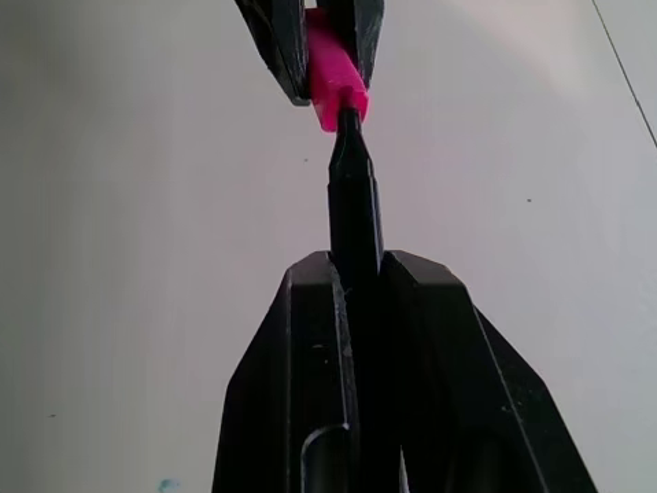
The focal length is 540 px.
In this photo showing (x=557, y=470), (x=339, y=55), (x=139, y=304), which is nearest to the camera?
(x=557, y=470)

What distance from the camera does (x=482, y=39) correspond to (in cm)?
26.8

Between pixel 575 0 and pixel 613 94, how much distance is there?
2.53 inches

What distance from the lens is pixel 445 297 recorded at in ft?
0.241

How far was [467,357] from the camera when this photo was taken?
0.066m

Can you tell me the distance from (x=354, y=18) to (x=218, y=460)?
95 millimetres

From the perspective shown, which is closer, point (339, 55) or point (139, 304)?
point (339, 55)

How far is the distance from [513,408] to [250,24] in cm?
9.5

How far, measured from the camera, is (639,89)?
280 millimetres

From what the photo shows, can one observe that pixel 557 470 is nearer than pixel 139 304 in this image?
Yes

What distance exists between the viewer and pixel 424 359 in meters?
0.067

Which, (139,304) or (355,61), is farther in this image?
(139,304)

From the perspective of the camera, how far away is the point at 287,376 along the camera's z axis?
0.063m

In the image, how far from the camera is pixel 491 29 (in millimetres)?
273

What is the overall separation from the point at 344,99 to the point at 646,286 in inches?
6.90

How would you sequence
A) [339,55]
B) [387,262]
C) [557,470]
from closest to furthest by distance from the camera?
[557,470], [387,262], [339,55]

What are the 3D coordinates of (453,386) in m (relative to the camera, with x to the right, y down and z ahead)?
(0.014, 0.016, 0.063)

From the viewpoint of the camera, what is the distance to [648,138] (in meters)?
0.267

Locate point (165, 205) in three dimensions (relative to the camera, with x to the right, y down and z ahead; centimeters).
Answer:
(-5.4, -1.4, 17.4)

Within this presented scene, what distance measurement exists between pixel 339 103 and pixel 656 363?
17.0 centimetres

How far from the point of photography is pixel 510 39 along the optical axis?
0.274 meters

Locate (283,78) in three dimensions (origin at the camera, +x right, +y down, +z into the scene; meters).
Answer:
(-0.010, -0.037, 0.118)

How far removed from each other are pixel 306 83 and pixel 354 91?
0.014m
